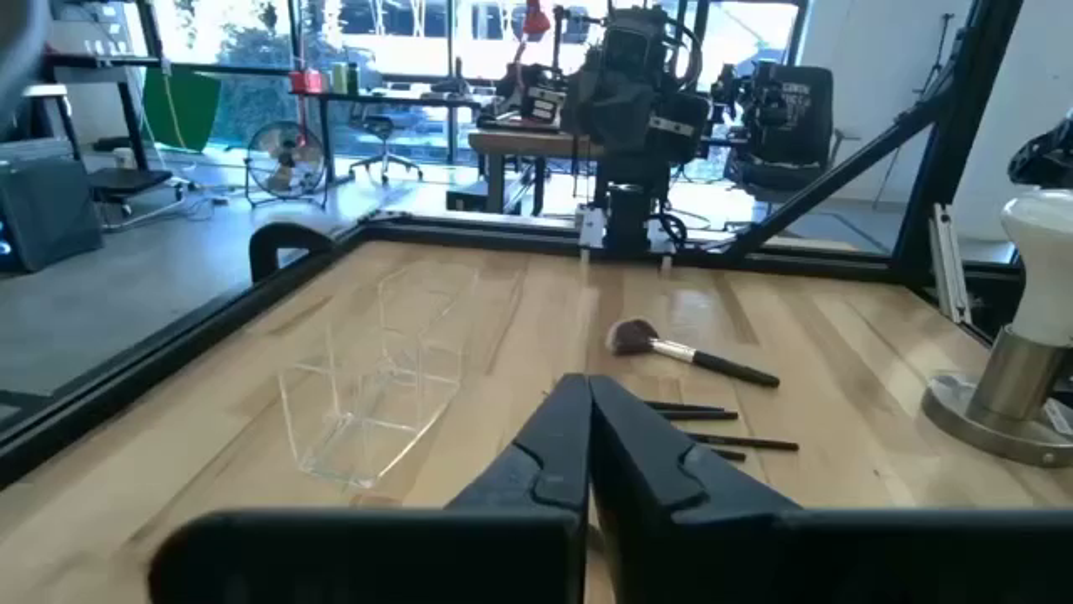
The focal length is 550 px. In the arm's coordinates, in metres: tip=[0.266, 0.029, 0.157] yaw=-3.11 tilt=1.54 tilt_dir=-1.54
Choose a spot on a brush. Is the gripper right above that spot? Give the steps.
Brush: at (631, 334)
Spot straight below the gripper: below the picture
Error right in the picture ≈ 0.071 m
Error up in the picture ≈ 0.361 m
Picture right, in the arm's axes = (cos(yaw), sin(yaw)) = (cos(-3.11), sin(-3.11)) = (-1.000, -0.032)
Picture up, in the arm's axes = (-sin(yaw), cos(yaw)) = (0.032, -1.000)
Move = error right * picture right + error up * picture up = 0.071 * (-1.000, -0.032) + 0.361 * (0.032, -1.000) = (-0.059, -0.363) m
New position = tip + move = (0.266, 0.029) + (-0.059, -0.363) = (0.207, -0.334) m
Distance to move = sqrt((-0.059)^2 + (-0.363)^2) = 0.368 m
Lined up (within 0.02 m)? 0.368 >= 0.02, so no
